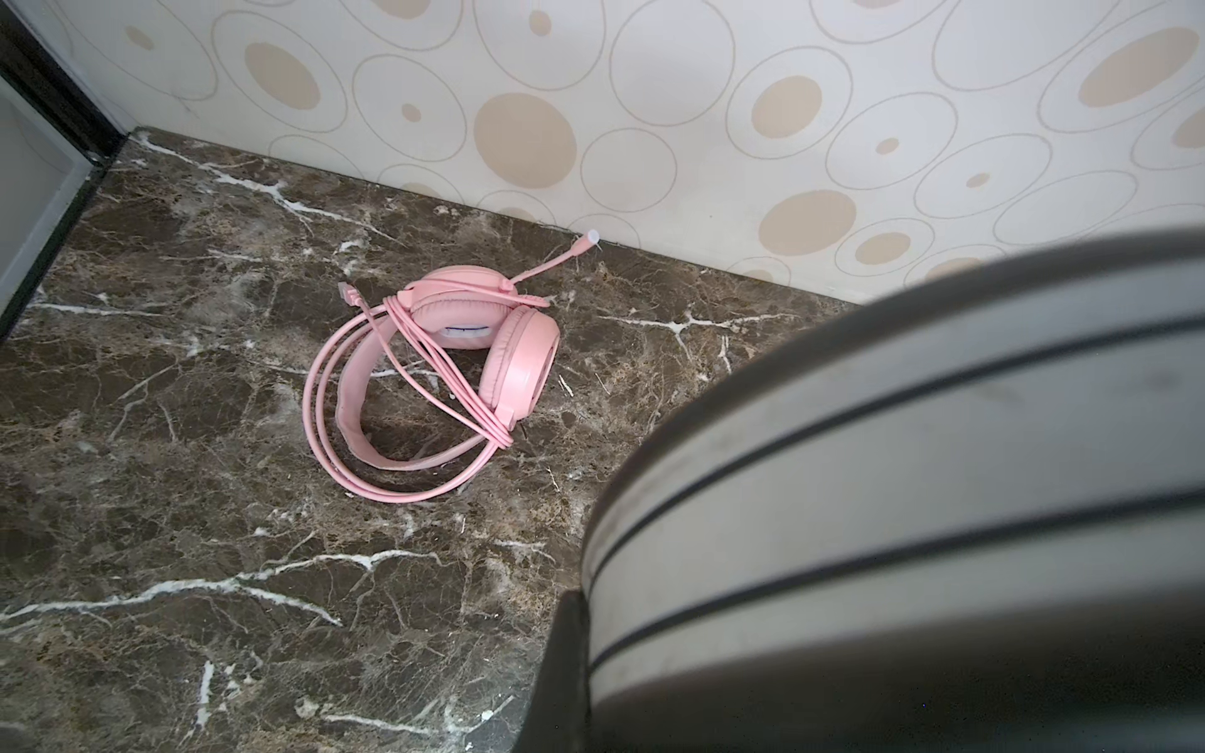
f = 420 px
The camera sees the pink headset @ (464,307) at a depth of 14.3in.
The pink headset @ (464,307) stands 4.1in high.
